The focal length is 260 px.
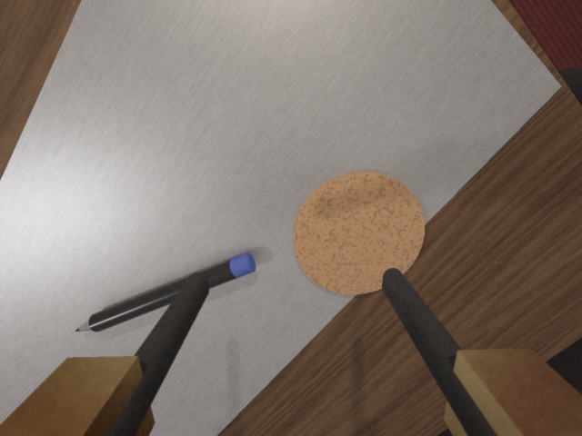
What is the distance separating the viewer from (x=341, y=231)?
0.182 m

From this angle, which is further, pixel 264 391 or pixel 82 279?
pixel 264 391

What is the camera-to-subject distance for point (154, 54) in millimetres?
148

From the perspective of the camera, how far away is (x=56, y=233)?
0.181m

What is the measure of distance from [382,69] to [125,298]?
0.773 ft

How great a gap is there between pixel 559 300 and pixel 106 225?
34.8 cm

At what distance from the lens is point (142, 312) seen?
18.7 cm

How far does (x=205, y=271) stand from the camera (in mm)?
184

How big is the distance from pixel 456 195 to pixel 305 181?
0.105m

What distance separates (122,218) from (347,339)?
19.4 cm

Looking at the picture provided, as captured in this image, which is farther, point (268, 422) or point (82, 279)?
point (268, 422)

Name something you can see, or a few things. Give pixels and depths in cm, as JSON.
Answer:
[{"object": "marker", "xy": [165, 294], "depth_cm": 18.3}, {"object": "coaster", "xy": [357, 232], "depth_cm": 18.2}]

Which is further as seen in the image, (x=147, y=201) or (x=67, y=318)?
(x=67, y=318)

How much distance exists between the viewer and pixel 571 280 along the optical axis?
205 millimetres

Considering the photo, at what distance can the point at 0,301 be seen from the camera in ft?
0.644

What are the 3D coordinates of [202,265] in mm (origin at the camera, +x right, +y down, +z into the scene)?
(-65, 35, 192)

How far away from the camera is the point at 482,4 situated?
0.145 meters

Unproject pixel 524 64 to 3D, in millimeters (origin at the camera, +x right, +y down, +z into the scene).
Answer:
(137, -91, 155)
